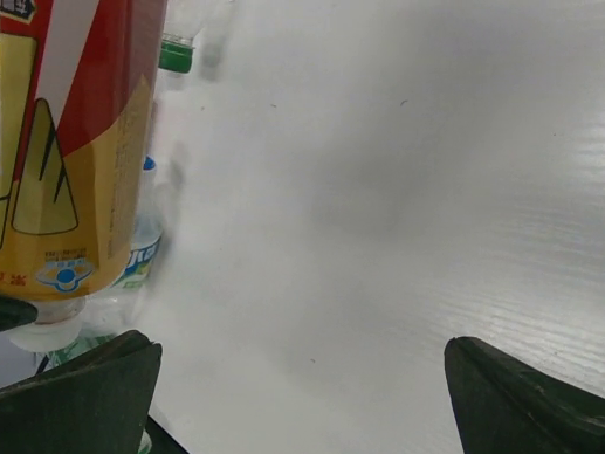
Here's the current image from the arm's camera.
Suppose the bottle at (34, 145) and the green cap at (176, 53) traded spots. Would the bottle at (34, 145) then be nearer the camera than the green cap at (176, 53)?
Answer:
no
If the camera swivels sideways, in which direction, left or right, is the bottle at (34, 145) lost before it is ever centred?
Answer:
right
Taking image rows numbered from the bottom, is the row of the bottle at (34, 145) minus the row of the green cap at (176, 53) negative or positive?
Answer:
negative
